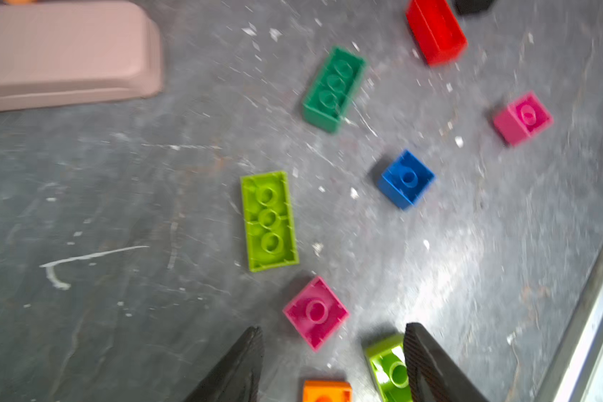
**In pixel coordinates with the origin at the top-left and y increasing downward, which has the smaller y value: the small lime green square brick near (x=386, y=352) or the lime green lego brick near (x=269, y=221)?**
the lime green lego brick

**After a horizontal flip of the image, would the small lime green square brick near (x=386, y=352) sit on the right side of the lime green lego brick near (x=269, y=221)?**
no

**If the photo is flipped horizontally, on which side of the small lime green square brick near (x=386, y=352) would the lime green lego brick near (x=269, y=221) appear: left or right?**
right

